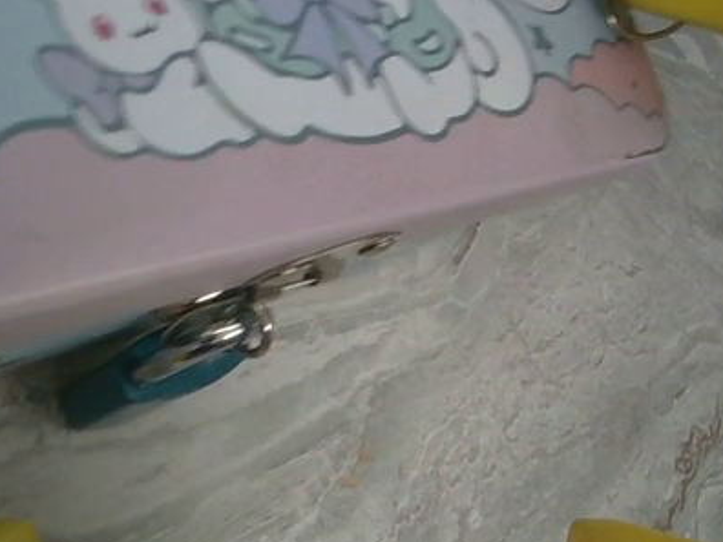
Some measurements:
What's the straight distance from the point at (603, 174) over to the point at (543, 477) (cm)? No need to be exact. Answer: about 12 centimetres
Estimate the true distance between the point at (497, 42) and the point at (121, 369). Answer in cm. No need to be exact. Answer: about 7 centimetres
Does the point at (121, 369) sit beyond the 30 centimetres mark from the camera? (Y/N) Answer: N
